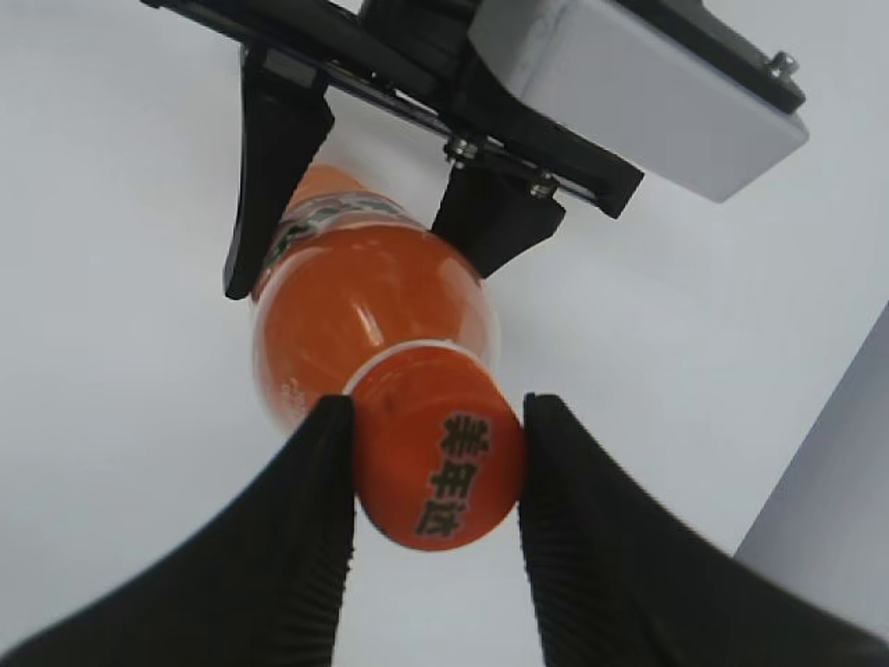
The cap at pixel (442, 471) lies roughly 1.3 centimetres from the fingertips.
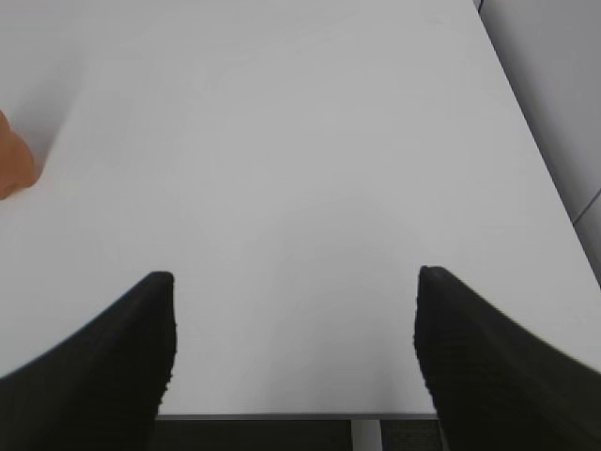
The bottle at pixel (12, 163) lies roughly 40.4 centimetres from the fingertips.
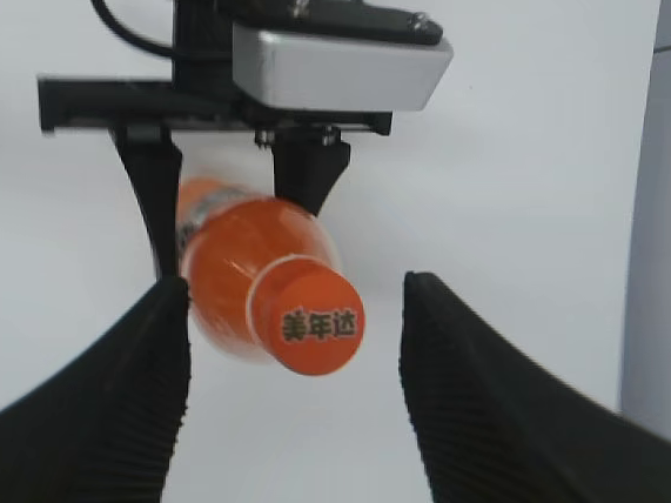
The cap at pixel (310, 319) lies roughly 4.1 centimetres from the fingertips.
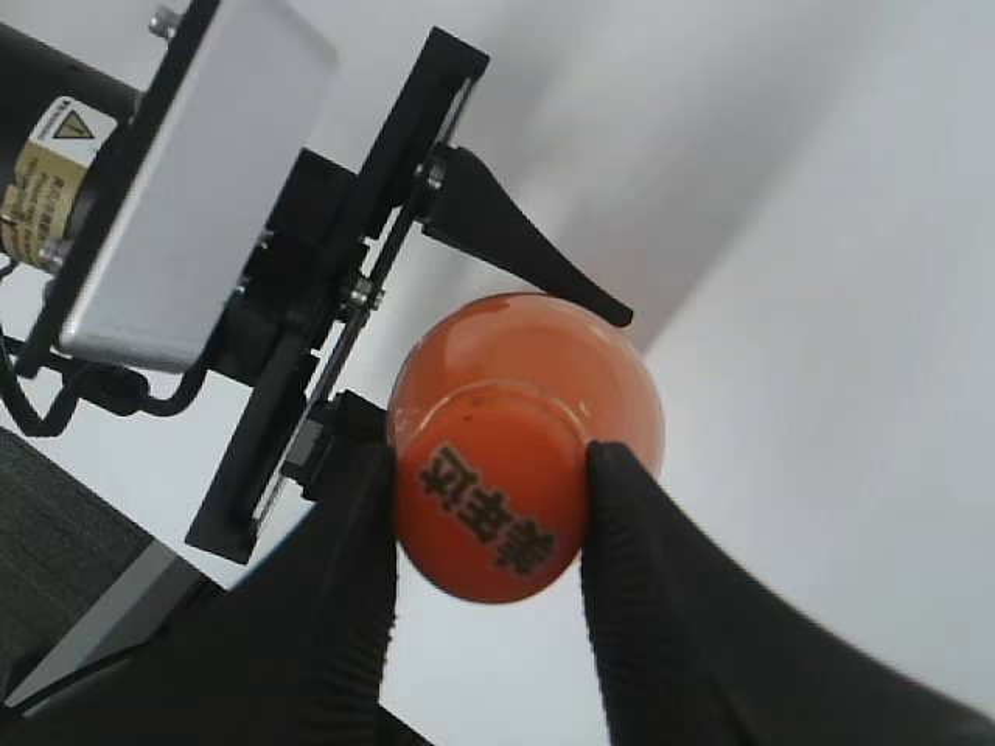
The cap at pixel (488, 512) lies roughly 1.0 centimetres from the fingertips.
